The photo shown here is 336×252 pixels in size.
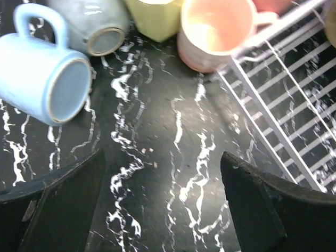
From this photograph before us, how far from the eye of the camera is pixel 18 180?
1.028 feet

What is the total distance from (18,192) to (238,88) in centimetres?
31.9

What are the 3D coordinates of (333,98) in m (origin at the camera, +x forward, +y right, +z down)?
(0.338, 0.268, -0.045)

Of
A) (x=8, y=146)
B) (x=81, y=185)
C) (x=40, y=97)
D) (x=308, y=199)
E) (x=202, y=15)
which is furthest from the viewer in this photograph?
(x=8, y=146)

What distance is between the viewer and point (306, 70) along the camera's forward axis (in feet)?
1.109

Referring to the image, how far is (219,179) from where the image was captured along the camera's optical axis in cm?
32.6

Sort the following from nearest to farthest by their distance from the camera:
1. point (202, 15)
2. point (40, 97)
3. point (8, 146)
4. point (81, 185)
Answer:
point (81, 185), point (40, 97), point (202, 15), point (8, 146)

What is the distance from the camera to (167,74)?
0.329 metres

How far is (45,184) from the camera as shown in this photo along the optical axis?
84mm

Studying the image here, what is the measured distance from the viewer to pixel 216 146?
0.328 metres

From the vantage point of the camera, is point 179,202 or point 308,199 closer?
point 308,199

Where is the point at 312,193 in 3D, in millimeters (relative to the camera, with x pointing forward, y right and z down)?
(73, 51, 24)

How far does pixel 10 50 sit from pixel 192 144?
261 mm

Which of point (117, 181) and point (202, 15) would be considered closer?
point (202, 15)

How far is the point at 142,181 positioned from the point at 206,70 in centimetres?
19.2

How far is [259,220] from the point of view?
0.086 metres

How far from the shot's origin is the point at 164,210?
32.1 centimetres

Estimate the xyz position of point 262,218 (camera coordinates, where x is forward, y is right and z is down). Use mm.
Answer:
(84, 38, 37)

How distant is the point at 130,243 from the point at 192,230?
0.099 meters

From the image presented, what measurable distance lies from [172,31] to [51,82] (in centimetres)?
17.1

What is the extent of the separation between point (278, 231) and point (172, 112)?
10.39 inches

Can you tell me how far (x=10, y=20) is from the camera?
321 millimetres

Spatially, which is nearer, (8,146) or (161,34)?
(161,34)
